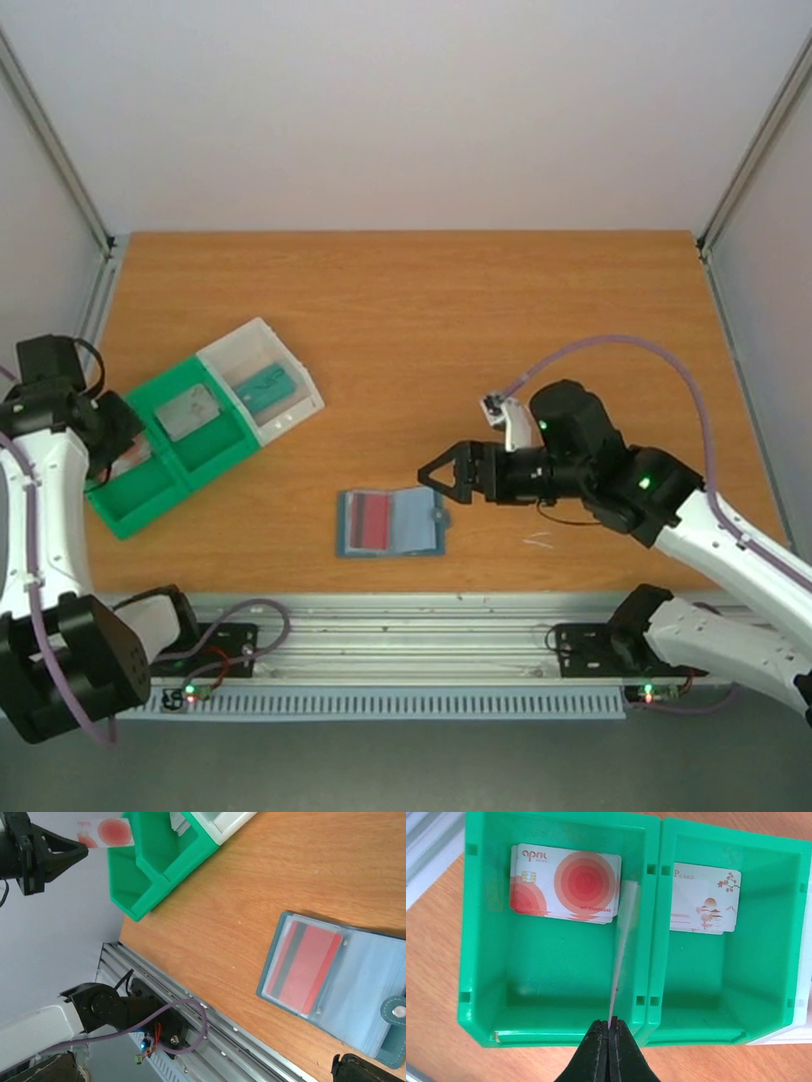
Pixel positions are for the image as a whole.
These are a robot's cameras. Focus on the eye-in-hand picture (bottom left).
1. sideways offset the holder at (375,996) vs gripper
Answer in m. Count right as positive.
0.137
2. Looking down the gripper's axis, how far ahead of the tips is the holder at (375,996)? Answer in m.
0.121
